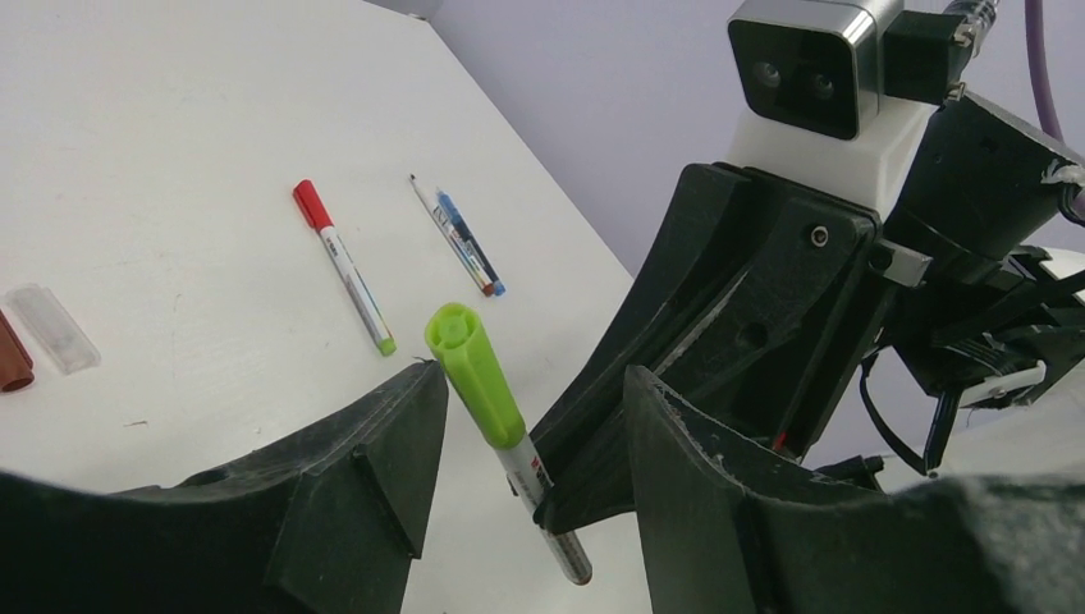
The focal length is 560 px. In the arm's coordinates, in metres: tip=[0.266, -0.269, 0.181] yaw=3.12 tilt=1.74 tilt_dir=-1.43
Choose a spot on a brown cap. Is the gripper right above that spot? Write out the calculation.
Brown cap: pixel (17, 363)
Spot straight below the gripper: (263, 595)
Offset right in the picture: about -0.124 m
Offset up in the picture: about 0.044 m
Picture right, in the arm's axes = (cos(yaw), sin(yaw)) = (cos(3.12), sin(3.12)) = (-1.000, 0.022)
Picture up, in the arm's axes = (-sin(yaw), cos(yaw)) = (-0.022, -1.000)
Move = offset right * picture right + offset up * picture up = -0.124 * (-1.000, 0.022) + 0.044 * (-0.022, -1.000) = (0.123, -0.047) m
Target = tip + move = (0.266, -0.269) + (0.123, -0.047) = (0.389, -0.316) m
Distance to move = sqrt(0.123^2 + (-0.047)^2) = 0.132 m
Lined up (within 0.02 m)? 0.132 >= 0.02, so no
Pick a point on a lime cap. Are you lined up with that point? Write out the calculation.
Lime cap: pixel (457, 339)
Spot straight below the gripper: (263, 595)
Offset right in the picture: about -0.030 m (measured in the arm's xy plane; from this camera angle, the point appears right of the landing spot)
Offset up in the picture: about -0.019 m (measured in the arm's xy plane; from this camera angle, the point appears above the landing spot)
Picture right, in the arm's axes = (cos(yaw), sin(yaw)) = (cos(3.12), sin(3.12)) = (-1.000, 0.022)
Picture up, in the arm's axes = (-sin(yaw), cos(yaw)) = (-0.022, -1.000)
Move = offset right * picture right + offset up * picture up = -0.030 * (-1.000, 0.022) + (-0.019) * (-0.022, -1.000) = (0.030, 0.018) m
Target = tip + move = (0.266, -0.269) + (0.030, 0.018) = (0.296, -0.251) m
Distance to move = sqrt(0.030^2 + 0.018^2) = 0.035 m
Lined up (within 0.02 m)? 0.035 >= 0.02, so no
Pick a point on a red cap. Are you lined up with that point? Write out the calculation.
Red cap: pixel (310, 205)
Spot straight below the gripper: (263, 595)
Offset right in the picture: about -0.077 m (measured in the arm's xy plane; from this camera angle, the point appears right of the landing spot)
Offset up in the picture: about 0.234 m
Picture right, in the arm's axes = (cos(yaw), sin(yaw)) = (cos(3.12), sin(3.12)) = (-1.000, 0.022)
Picture up, in the arm's axes = (-sin(yaw), cos(yaw)) = (-0.022, -1.000)
Move = offset right * picture right + offset up * picture up = -0.077 * (-1.000, 0.022) + 0.234 * (-0.022, -1.000) = (0.072, -0.236) m
Target = tip + move = (0.266, -0.269) + (0.072, -0.236) = (0.338, -0.505) m
Distance to move = sqrt(0.072^2 + (-0.236)^2) = 0.247 m
Lined up (within 0.02 m)? 0.247 >= 0.02, so no
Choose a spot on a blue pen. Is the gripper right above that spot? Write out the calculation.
Blue pen: pixel (442, 197)
Spot straight below the gripper: (263, 595)
Offset right in the picture: about 0.007 m
Offset up in the picture: about 0.364 m
Picture right, in the arm's axes = (cos(yaw), sin(yaw)) = (cos(3.12), sin(3.12)) = (-1.000, 0.022)
Picture up, in the arm's axes = (-sin(yaw), cos(yaw)) = (-0.022, -1.000)
Move = offset right * picture right + offset up * picture up = 0.007 * (-1.000, 0.022) + 0.364 * (-0.022, -1.000) = (-0.015, -0.364) m
Target = tip + move = (0.266, -0.269) + (-0.015, -0.364) = (0.251, -0.633) m
Distance to move = sqrt((-0.015)^2 + (-0.364)^2) = 0.364 m
Lined up (within 0.02 m)? 0.364 >= 0.02, so no
